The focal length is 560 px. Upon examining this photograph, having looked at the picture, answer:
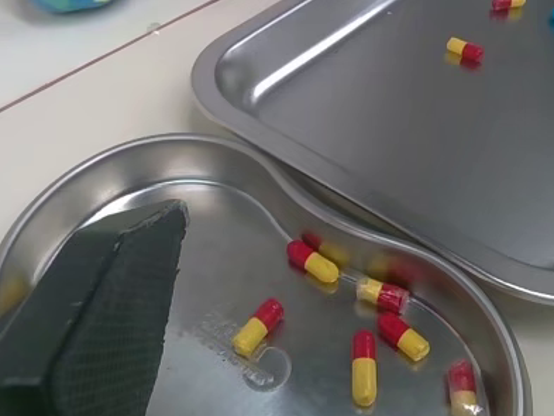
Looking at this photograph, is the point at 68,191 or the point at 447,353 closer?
the point at 447,353

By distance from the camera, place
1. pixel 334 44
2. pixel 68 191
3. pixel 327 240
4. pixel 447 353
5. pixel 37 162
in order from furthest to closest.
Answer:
pixel 334 44 → pixel 37 162 → pixel 68 191 → pixel 327 240 → pixel 447 353

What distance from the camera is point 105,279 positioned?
0.231ft

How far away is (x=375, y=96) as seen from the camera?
0.270 metres

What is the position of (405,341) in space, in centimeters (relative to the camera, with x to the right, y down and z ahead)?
(4.1, 4.3, 17.7)

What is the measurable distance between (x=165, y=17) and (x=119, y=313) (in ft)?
0.940

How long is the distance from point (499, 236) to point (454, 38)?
131 mm

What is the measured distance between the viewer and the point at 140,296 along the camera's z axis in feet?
0.265

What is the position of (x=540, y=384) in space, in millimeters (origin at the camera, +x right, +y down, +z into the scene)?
(80, 54, 165)

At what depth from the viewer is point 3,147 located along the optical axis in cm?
25.9

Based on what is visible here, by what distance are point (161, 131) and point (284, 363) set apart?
0.127 m

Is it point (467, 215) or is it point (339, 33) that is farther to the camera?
point (339, 33)

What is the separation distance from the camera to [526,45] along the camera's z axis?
29.2 cm

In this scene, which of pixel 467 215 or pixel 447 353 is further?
pixel 467 215

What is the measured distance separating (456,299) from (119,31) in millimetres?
245

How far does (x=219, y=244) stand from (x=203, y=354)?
44 millimetres

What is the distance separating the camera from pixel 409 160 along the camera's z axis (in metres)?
0.239

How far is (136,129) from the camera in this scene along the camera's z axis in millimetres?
261

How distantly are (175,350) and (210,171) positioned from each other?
7.5 cm

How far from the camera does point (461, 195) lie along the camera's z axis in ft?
0.732

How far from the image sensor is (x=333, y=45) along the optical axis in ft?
0.989

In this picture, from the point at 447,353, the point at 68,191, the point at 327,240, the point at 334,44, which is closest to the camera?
the point at 447,353

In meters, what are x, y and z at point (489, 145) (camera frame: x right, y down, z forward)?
(0.096, -0.028, 0.241)
